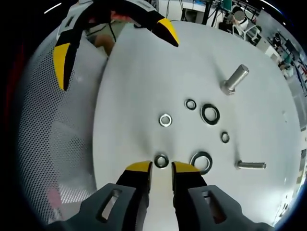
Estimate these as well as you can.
true width of the small washer near (161, 161): 2 cm
